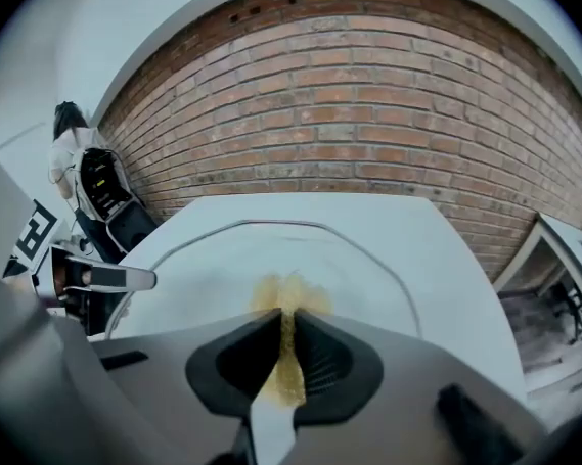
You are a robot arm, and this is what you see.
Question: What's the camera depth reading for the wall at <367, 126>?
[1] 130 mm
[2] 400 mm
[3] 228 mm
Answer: 2

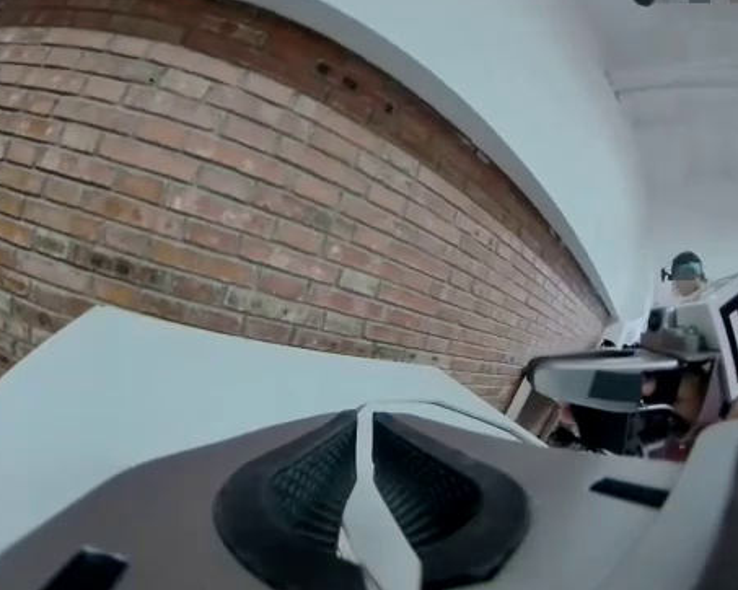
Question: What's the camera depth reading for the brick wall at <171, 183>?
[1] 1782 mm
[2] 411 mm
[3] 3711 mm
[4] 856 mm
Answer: 2

